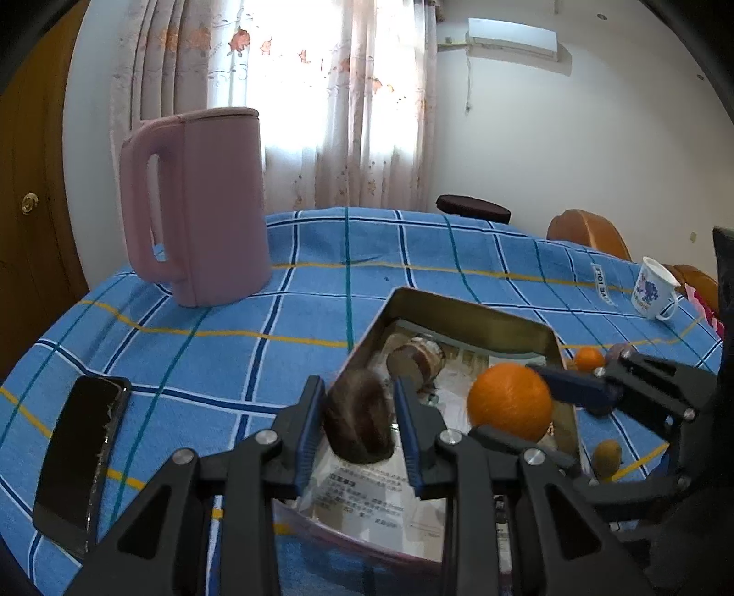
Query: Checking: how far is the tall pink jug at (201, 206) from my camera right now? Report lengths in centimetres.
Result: The camera is 23.1 cm from the tall pink jug at (201, 206).
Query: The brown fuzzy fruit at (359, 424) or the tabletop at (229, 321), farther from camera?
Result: The tabletop lies farther out.
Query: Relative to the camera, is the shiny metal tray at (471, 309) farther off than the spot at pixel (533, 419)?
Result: yes
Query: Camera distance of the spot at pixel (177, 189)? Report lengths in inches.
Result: It's about 8.3 in away.
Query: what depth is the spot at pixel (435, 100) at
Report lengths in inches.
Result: Around 71.1 in.
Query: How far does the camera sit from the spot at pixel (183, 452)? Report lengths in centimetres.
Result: 6.4 cm or so.
